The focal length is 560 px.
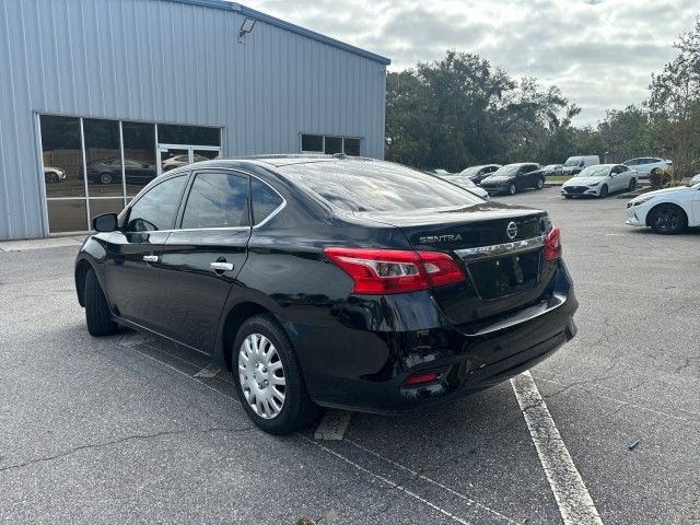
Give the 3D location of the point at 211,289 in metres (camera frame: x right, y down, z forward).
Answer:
(-0.89, 0.17, 3.61)

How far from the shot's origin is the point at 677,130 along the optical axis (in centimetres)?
2450

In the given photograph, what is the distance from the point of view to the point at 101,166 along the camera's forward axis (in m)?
14.6

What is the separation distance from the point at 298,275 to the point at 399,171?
5.26ft

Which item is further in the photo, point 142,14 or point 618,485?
point 142,14

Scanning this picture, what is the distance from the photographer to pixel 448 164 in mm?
48250

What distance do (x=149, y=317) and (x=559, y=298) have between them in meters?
3.03

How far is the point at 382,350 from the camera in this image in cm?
274

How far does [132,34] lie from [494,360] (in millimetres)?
14853

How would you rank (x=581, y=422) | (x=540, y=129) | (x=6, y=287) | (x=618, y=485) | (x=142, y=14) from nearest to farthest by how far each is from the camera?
1. (x=618, y=485)
2. (x=581, y=422)
3. (x=6, y=287)
4. (x=142, y=14)
5. (x=540, y=129)

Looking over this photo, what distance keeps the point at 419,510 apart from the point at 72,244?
1256 centimetres

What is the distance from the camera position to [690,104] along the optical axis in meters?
24.4

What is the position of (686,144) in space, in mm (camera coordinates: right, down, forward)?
(14951, -5227, 24906)

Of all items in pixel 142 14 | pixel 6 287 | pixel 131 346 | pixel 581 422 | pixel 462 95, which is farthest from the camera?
pixel 462 95

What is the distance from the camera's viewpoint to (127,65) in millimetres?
14656

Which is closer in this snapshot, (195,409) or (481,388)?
(481,388)

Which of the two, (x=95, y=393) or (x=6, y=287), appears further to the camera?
(x=6, y=287)

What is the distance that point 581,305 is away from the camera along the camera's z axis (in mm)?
6238

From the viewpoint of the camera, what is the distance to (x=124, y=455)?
123 inches

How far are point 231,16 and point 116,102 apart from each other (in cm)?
446

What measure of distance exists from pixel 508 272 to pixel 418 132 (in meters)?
45.2

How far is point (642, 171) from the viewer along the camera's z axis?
120 feet

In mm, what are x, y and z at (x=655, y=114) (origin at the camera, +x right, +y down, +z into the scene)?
(13743, -6663, 25188)
